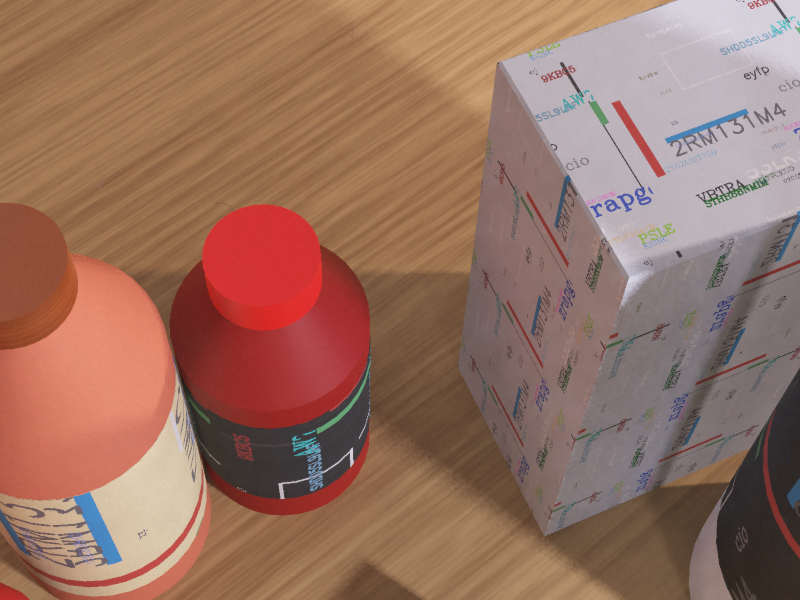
(1) Report the depth value at the box at pixel 637,251. Tell me briefly.
Solution: Looks like 30.9cm.
(2) Report the depth value at the spot at pixel 504,286. Tell me briefly.
Solution: Looks like 39.3cm.
(3) Report the depth value at the spot at pixel 261,483. Tell me briefly.
Solution: Looks like 42.8cm.
(4) Report the depth value at the spot at pixel 123,516. Tell me briefly.
Solution: Looks like 37.6cm.
(5) Report the depth value at the bottle at pixel 274,362. Tell me briefly.
Solution: Looks like 37.4cm.
(6) Report the depth value at the spot at pixel 306,465. Tell me briefly.
Solution: Looks like 41.9cm.
(7) Please tell me the depth of the spot at pixel 688,209 as seen from the camera. Tell me briefly.
Solution: Depth: 31.4cm.
(8) The box at pixel 637,251 and the spot at pixel 123,516: distance? Tell me briefly.
Solution: Straight line: 15.6cm.
